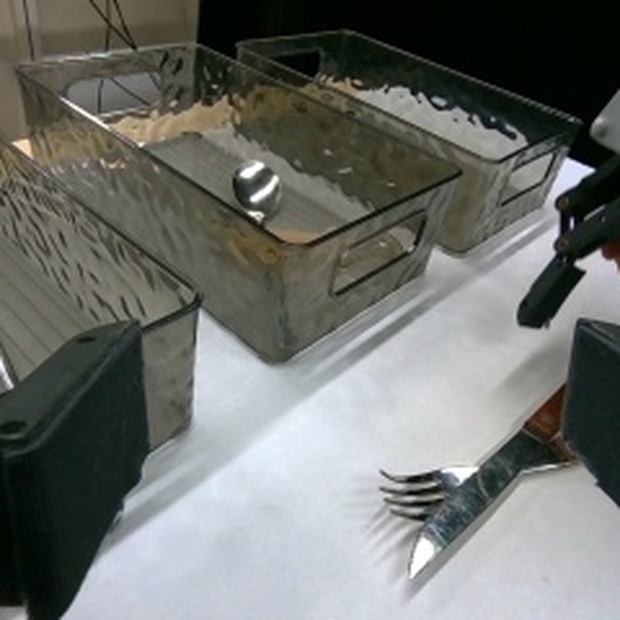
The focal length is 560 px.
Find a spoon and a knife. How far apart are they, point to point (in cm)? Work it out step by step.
Spoon: pixel (257, 184), depth ~ 39.7 cm
Knife: pixel (536, 450), depth ~ 27.1 cm
Gap in the image plane ~ 21.5 cm
Depth gap = 39.7 - 27.1 = 12.6 cm
Straight-line distance = sqrt(gap in the image plane**2 + depth gap**2) = sqrt(21.5**2 + 12.6**2) = 24.9 cm
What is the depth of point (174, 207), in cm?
29.7
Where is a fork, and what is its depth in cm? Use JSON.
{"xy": [417, 492], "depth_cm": 24.9}
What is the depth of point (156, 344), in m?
0.20
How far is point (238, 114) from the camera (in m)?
0.47
